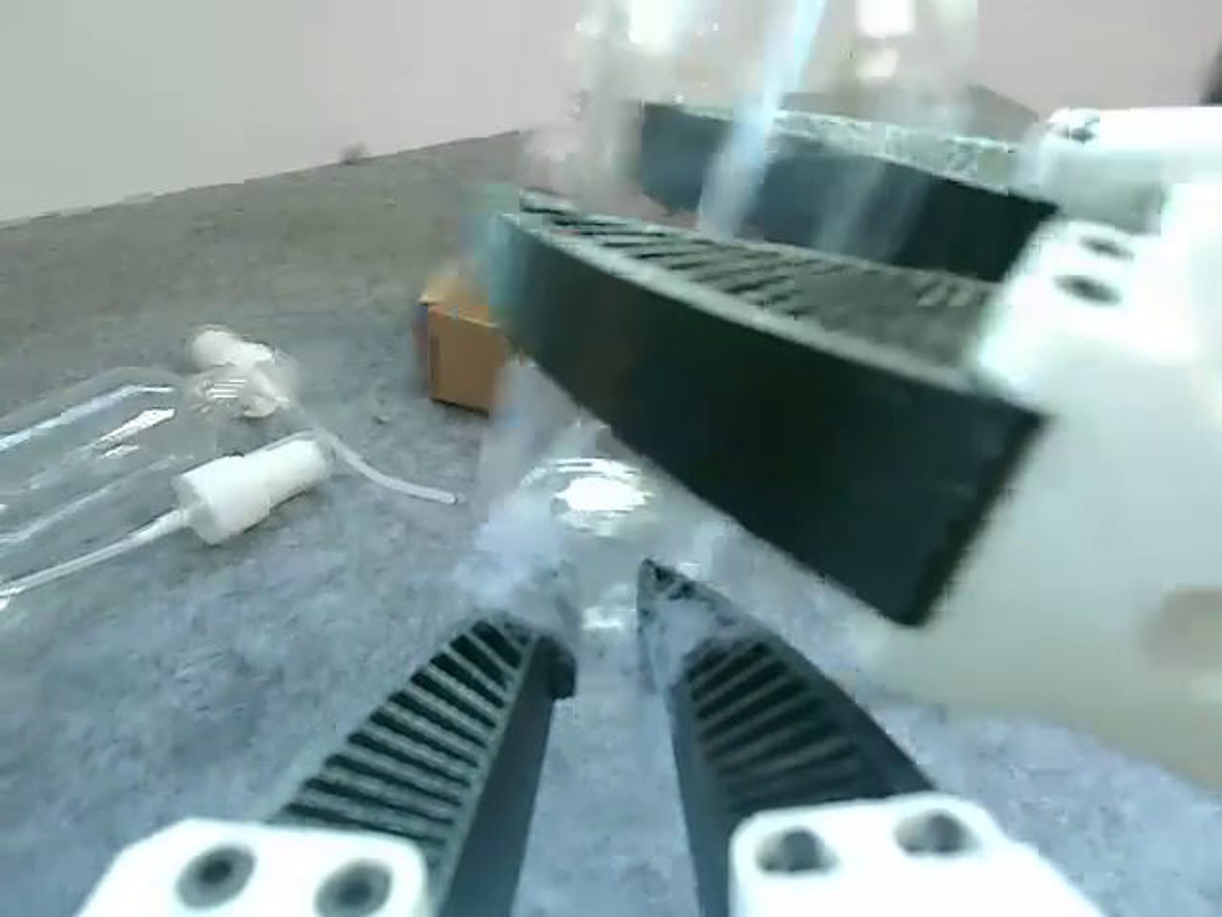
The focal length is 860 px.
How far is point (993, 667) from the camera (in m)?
0.068
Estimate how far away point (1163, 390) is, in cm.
5.4
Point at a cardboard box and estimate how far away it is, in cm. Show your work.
Pixel: (461, 342)
Opposite edges: (439, 270), (481, 411)
Apparent span = √((481 - 439)² + (411 - 270)²) = 147 px
Actual span ≈ 5.2 cm
Depth = focal length · actual span / apparent span = 860 · 5.2 / 147 = 30.4 cm
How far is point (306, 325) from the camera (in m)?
0.351
